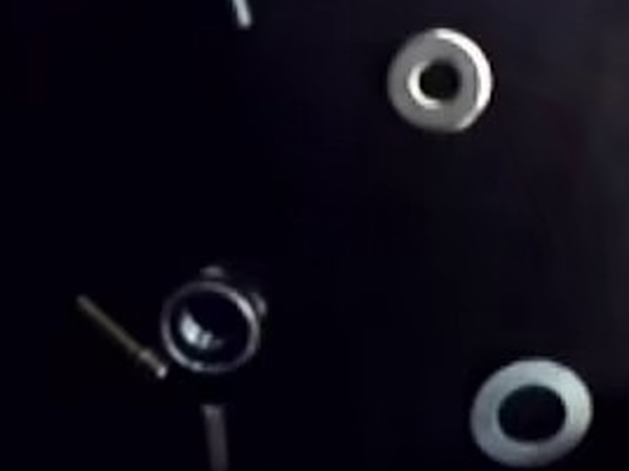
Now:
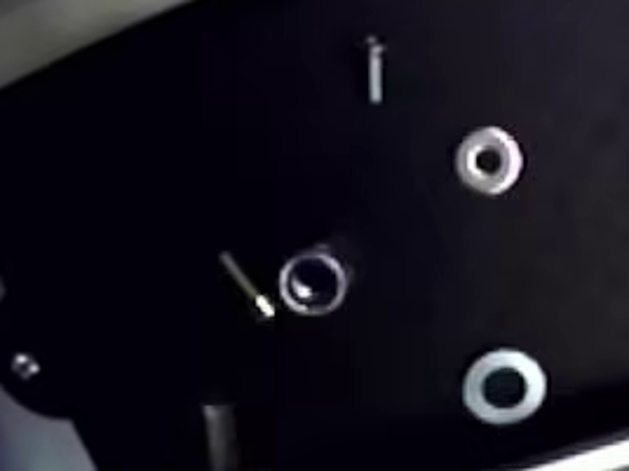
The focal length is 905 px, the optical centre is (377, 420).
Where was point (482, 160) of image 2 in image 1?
[429, 83]
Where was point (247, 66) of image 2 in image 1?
[54, 22]
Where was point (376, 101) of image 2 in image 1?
[247, 25]
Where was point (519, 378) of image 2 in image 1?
[551, 398]
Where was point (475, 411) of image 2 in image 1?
[496, 453]
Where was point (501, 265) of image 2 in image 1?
[493, 237]
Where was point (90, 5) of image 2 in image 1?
out of view
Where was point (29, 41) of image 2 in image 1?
out of view
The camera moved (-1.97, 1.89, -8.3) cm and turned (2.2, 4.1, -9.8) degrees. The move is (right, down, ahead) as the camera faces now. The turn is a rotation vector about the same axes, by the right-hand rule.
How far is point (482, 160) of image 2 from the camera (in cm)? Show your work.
Match in image 1: (429, 83)
Lens distortion: too large to triangulate
Estimated depth ≈ 23.0 cm
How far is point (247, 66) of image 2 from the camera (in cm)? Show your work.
Match in image 1: (54, 22)
Lens distortion: too large to triangulate
Estimated depth ≈ 21.9 cm
